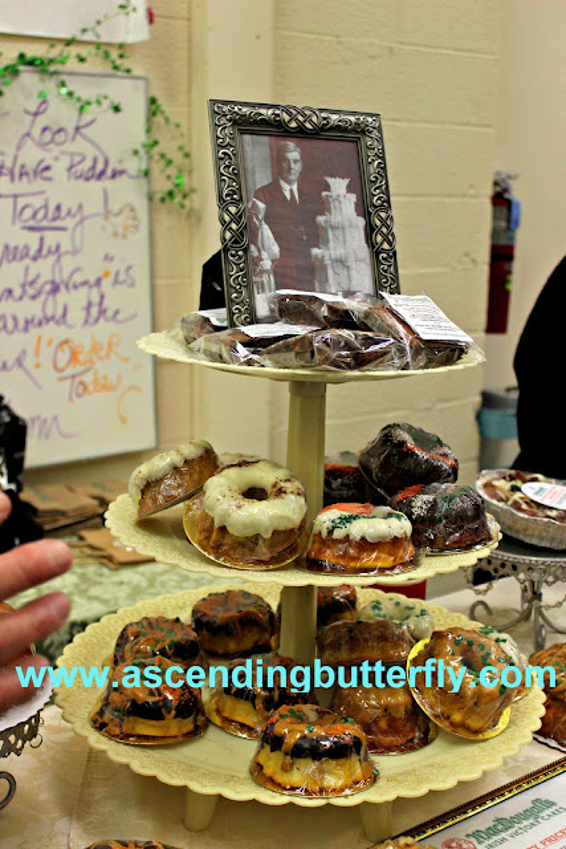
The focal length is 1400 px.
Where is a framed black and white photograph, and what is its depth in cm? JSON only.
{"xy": [300, 204], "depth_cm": 131.3}
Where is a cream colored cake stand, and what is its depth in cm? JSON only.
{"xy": [292, 596], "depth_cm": 138.8}
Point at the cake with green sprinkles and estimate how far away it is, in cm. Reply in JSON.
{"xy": [312, 754], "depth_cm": 119.1}
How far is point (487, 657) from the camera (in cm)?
129.2
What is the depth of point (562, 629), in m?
1.649
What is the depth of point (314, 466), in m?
1.343
